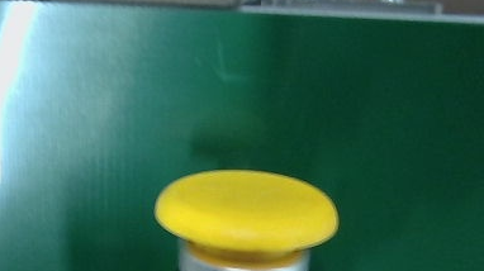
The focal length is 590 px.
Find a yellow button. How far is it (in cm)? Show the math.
Position in the image: (237, 212)
Endpoints: (156, 206), (337, 218)
Size in the image = √((337 - 156)² + (218 - 206)²) = 181 px
Physical size ≈ 4.0 cm
Depth = focal length · physical size / size in the image = 590 · 4.0 / 181 = 13.0 cm
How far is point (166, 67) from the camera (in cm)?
15.6
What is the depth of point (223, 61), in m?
0.157
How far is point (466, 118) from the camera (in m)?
0.165
